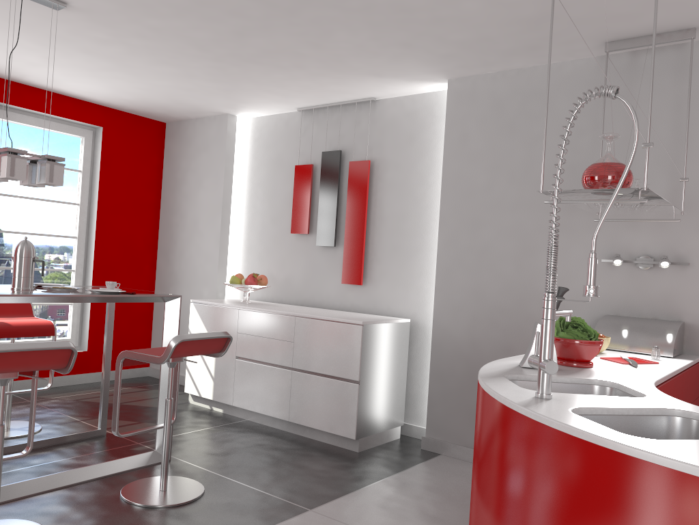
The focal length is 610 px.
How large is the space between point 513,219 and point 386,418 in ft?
5.40

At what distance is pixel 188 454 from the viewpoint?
3801mm

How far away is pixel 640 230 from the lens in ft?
11.4

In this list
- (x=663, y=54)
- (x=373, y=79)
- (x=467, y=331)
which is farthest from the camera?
(x=373, y=79)

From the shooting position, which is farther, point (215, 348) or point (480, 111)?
point (480, 111)

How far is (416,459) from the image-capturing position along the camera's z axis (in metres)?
3.99

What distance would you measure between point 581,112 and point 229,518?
3.03 m

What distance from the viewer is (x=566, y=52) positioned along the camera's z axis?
362 cm

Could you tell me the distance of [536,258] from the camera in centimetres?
382

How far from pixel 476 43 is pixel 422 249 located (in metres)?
1.57

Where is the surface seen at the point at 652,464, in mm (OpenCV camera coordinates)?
(637, 424, 1274)

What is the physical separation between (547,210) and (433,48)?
4.02 feet

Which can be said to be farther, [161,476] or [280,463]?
[280,463]

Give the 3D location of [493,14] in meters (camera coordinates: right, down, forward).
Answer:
(0.76, -1.30, 3.17)

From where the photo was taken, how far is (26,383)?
5.21 m

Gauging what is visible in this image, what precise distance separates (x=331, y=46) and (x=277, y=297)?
7.95ft

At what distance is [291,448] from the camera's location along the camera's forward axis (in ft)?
13.3

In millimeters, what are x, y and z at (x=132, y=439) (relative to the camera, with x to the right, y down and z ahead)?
(-1449, 1176, 4034)

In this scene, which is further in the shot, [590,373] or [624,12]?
[624,12]

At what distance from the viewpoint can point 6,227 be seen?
516 cm

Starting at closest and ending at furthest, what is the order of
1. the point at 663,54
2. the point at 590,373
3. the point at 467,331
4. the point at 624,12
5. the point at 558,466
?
the point at 558,466 → the point at 590,373 → the point at 624,12 → the point at 663,54 → the point at 467,331

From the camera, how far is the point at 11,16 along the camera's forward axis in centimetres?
362

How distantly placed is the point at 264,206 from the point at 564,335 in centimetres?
363
